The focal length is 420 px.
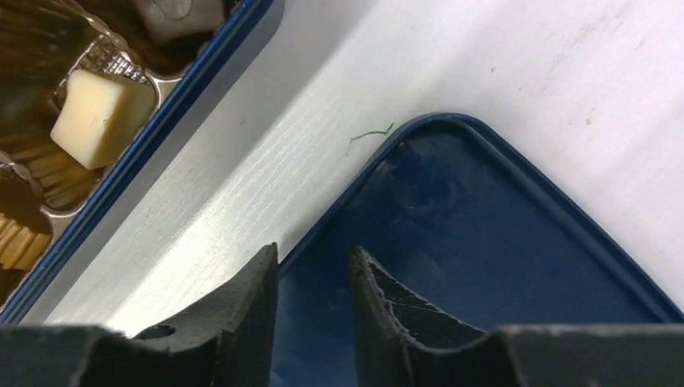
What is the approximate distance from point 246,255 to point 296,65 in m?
0.073

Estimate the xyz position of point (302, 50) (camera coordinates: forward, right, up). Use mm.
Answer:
(144, -14, 49)

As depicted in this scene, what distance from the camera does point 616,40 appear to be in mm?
160

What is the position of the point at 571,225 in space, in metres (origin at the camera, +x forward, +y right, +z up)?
(0.174, 0.093, -0.013)

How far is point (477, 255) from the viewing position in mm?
172

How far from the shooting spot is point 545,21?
0.506 ft

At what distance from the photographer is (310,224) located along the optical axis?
0.525 feet

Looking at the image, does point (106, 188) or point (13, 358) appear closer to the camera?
point (13, 358)

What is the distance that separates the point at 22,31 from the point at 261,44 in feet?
0.217

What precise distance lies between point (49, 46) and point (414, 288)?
15.0 centimetres

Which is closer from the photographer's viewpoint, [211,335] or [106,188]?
[211,335]

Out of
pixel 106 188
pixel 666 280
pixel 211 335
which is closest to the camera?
pixel 211 335

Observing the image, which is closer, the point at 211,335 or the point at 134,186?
the point at 211,335

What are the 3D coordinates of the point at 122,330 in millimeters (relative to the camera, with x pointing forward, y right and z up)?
(160, -88, -55)

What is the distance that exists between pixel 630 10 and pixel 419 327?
15.2 cm

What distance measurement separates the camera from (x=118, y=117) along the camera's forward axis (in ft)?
0.380

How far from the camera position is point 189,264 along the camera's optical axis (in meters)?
0.157

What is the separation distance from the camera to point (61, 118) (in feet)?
0.371

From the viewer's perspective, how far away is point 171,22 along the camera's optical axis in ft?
0.361

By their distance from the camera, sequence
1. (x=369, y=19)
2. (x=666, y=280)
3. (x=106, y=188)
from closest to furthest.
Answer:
(x=106, y=188)
(x=369, y=19)
(x=666, y=280)

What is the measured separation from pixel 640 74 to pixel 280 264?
154 mm

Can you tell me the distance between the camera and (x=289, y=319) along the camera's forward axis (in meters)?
0.166

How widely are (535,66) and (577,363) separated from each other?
0.147m
